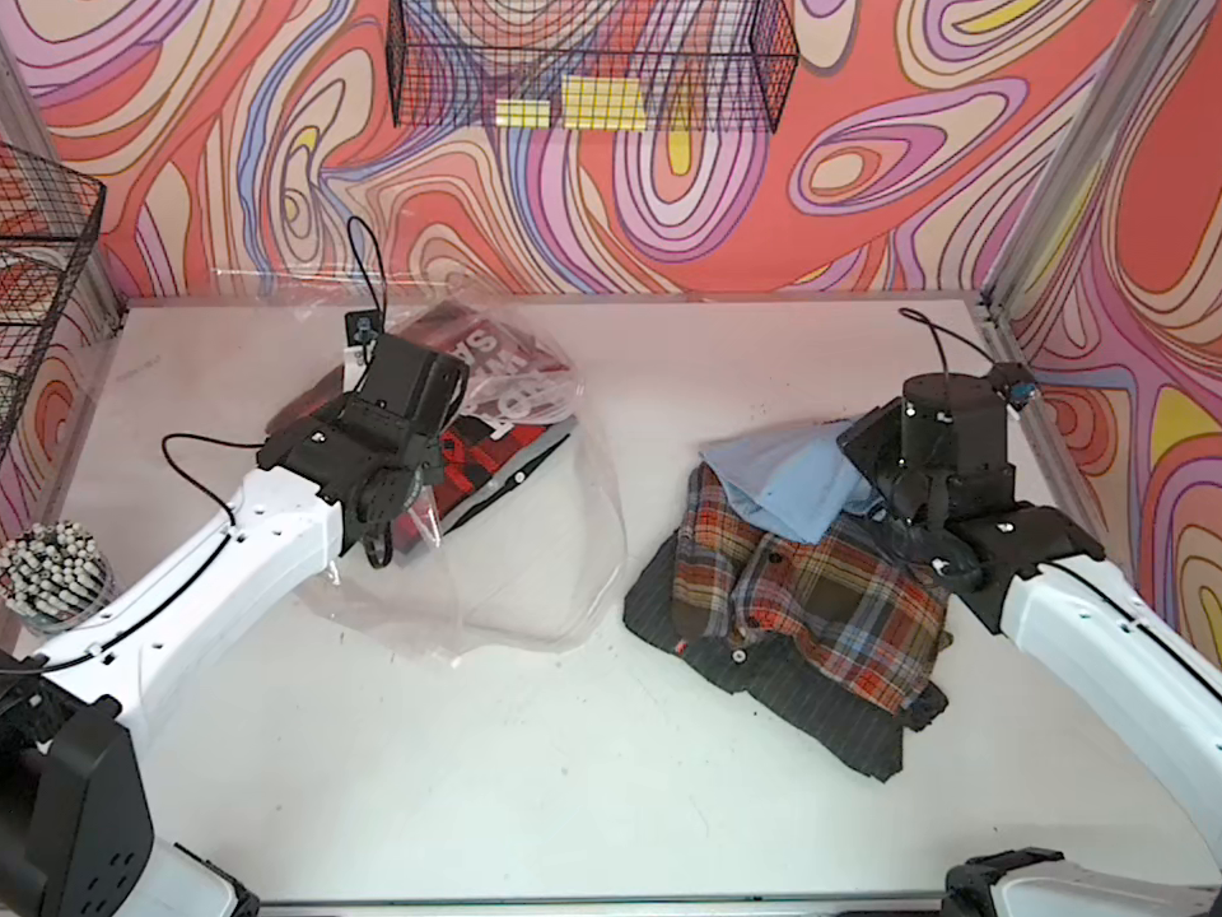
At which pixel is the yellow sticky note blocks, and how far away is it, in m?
(598, 103), 0.840 m
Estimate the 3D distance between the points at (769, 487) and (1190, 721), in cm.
45.2
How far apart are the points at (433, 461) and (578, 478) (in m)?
0.32
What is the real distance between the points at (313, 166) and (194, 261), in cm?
22.7
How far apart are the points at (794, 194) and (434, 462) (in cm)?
64.4
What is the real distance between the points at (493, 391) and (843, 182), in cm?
50.2
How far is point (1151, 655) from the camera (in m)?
0.51
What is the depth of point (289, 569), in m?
0.55
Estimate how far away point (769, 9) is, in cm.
89.3
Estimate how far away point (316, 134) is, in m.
1.09
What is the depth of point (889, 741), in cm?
83.5
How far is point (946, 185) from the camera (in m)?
1.15
